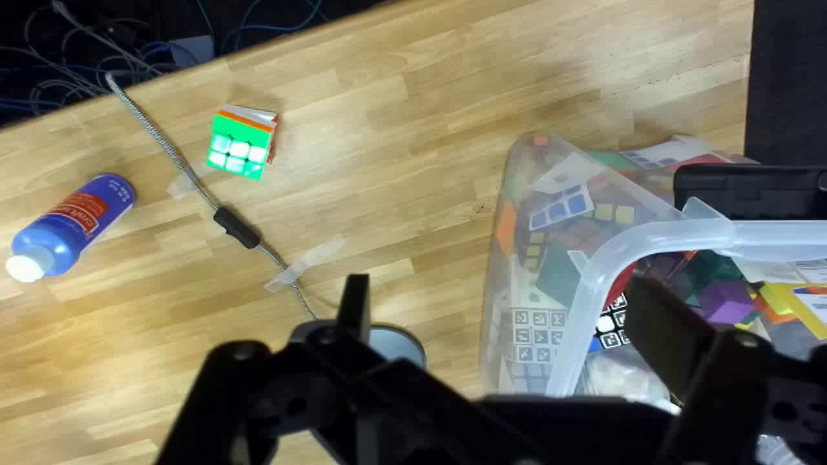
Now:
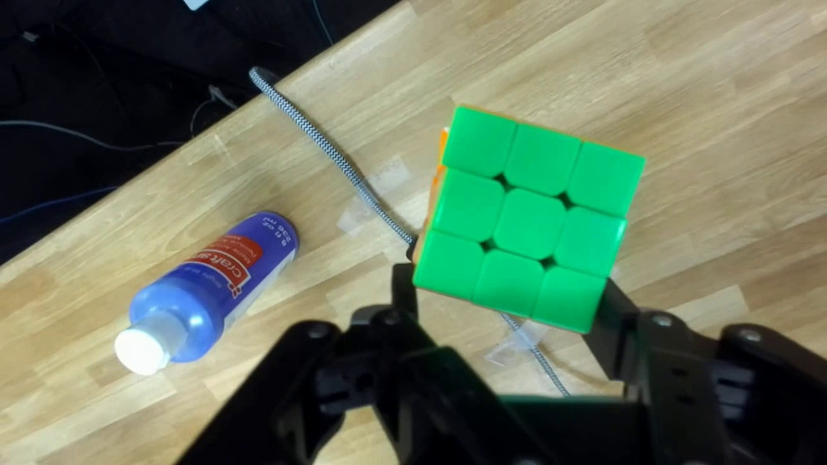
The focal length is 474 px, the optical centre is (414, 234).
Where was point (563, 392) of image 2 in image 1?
[309, 313]
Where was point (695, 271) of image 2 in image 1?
[388, 247]
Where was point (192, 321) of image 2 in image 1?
[57, 251]
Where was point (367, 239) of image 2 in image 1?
[188, 203]
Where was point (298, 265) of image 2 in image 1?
[134, 213]
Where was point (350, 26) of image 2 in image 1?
out of view
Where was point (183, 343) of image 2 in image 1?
[52, 264]
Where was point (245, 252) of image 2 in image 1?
[96, 208]
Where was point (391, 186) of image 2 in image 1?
[207, 172]
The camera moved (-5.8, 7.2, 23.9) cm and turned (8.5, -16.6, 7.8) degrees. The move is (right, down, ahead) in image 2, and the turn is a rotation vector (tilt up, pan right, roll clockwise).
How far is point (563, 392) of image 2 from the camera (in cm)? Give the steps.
Same point in image 1: (309, 313)
Lens distortion: small
With the camera's turn undone = (309, 313) rotated by (-8.5, 16.6, -7.8) degrees = (463, 390)
Parallax in x = 463 - 563 = -100 px
Pixels from centre = 463 - 414 = 49 px
Depth = (focal length * move right - pixels from centre * move ahead) / parallax = (474 * (-5.8) - 49 * 23.9) / (-100) = (-2749.2 - 1171.1) / (-100) = -3920.3 / (-100) = 39.2 cm
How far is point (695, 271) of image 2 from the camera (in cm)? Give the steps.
Same point in image 1: (388, 247)
Lens distortion: small
With the camera's turn undone = (388, 247) rotated by (-8.5, 16.6, -7.8) degrees = (535, 314)
Parallax in x = 535 - 695 = -160 px
Pixels from centre = 535 - 414 = 121 px
Depth = (focal length * move right - pixels from centre * move ahead) / parallax = (474 * (-5.8) - 121 * 23.9) / (-160) = (-2749.2 - 2891.9) / (-160) = -5641.1 / (-160) = 35.3 cm
